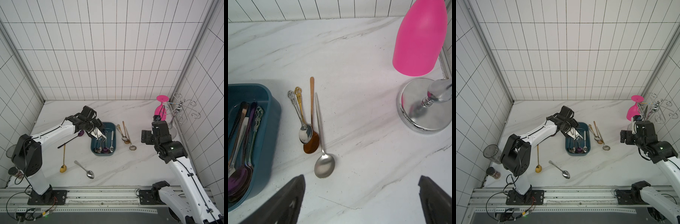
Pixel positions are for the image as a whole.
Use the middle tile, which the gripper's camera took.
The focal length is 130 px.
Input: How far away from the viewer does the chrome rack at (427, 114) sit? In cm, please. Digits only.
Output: 29
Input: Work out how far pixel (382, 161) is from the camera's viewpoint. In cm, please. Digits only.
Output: 29
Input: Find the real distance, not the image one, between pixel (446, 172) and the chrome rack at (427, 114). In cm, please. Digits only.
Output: 13
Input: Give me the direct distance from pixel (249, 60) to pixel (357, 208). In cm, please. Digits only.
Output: 52
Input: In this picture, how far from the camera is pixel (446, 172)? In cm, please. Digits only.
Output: 26
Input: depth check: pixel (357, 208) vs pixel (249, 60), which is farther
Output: pixel (249, 60)
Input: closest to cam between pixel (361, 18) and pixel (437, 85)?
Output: pixel (437, 85)
